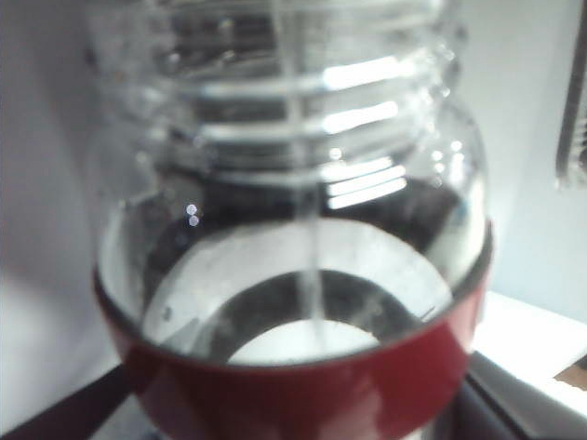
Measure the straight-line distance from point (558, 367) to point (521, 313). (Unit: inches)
approximately 1.3 in
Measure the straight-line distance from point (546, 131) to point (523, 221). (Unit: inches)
approximately 2.1 in
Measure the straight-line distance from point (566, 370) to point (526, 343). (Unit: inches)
approximately 0.9 in
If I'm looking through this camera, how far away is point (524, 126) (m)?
approximately 0.215 m
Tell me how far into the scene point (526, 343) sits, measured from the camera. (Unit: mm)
approximately 224 mm
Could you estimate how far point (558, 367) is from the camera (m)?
approximately 0.213 m
